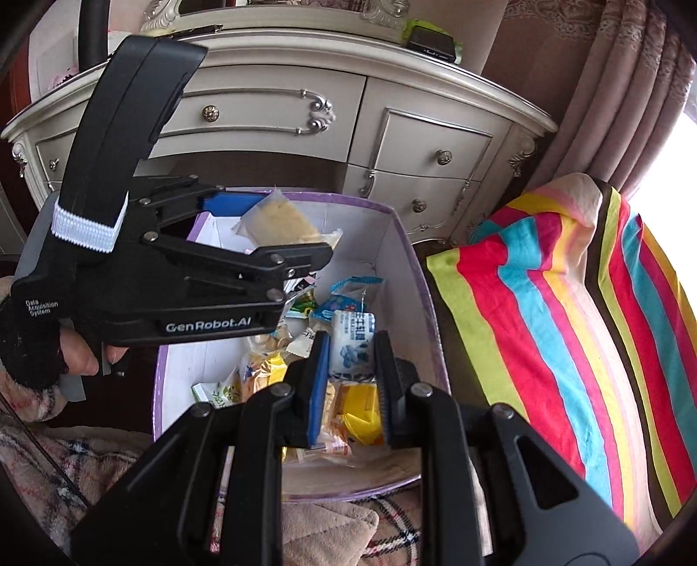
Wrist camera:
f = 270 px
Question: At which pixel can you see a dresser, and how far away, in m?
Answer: (x=279, y=109), 0.324 m

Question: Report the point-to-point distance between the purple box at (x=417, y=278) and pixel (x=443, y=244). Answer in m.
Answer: approx. 0.364 m

